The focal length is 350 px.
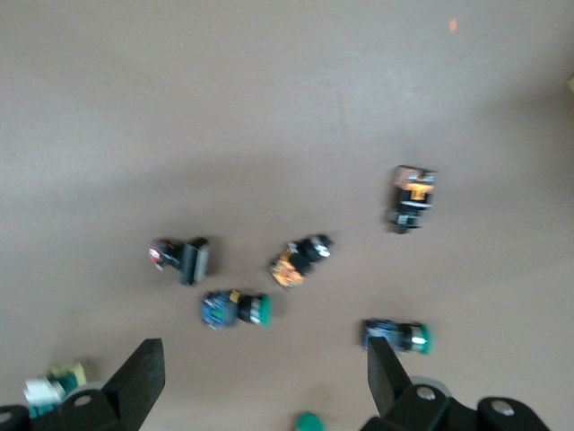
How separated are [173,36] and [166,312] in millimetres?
319

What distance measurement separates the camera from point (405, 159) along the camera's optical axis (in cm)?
39.6

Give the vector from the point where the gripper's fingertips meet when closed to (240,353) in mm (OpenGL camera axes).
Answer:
(-52, -116, -283)

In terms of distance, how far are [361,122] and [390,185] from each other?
0.260 feet

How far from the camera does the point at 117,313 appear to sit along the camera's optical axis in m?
0.431

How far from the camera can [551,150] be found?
0.397 meters

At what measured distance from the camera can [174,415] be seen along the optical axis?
46.6 centimetres

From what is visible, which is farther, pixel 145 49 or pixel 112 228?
pixel 112 228

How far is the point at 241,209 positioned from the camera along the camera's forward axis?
1.329 ft

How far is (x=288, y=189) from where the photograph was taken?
401 millimetres

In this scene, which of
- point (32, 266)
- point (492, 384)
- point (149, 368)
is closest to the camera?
point (149, 368)

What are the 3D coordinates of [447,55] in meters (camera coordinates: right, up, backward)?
(0.172, 0.175, -0.372)

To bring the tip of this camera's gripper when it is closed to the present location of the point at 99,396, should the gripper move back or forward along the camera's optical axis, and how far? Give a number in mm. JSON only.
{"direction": "back", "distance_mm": 58}

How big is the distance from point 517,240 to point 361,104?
0.253 metres

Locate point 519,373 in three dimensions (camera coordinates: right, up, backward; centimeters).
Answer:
(31.0, -21.0, -46.3)

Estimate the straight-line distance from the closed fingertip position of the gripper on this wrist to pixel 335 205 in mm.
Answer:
261

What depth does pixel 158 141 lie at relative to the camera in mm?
386

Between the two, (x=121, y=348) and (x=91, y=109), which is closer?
(x=91, y=109)

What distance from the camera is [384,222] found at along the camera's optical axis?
1.351ft

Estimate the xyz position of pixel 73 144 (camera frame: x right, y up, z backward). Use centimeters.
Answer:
(-24.1, 8.1, -38.5)

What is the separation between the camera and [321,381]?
459 mm

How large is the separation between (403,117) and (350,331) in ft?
0.882

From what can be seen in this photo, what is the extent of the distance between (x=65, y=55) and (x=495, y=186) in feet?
1.641

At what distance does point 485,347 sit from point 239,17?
1.637 feet

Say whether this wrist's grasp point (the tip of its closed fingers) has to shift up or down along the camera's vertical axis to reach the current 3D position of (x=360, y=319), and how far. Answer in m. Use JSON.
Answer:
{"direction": "down", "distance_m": 0.070}

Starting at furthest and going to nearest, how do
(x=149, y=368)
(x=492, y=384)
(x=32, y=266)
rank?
1. (x=492, y=384)
2. (x=32, y=266)
3. (x=149, y=368)
